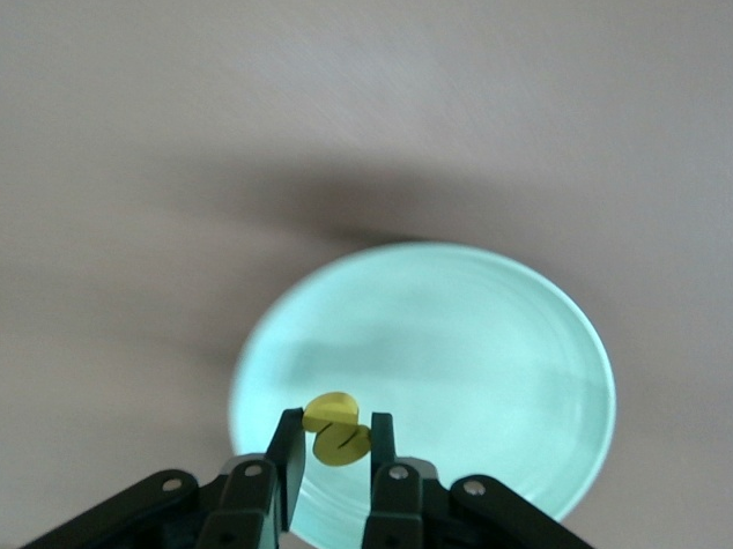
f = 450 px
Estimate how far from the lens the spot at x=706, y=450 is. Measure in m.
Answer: 0.263
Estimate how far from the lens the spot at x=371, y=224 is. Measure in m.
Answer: 0.231
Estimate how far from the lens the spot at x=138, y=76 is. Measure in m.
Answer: 0.214
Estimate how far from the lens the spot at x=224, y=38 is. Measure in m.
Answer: 0.208
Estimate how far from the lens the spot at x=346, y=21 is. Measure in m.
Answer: 0.206
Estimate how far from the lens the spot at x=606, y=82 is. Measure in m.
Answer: 0.210
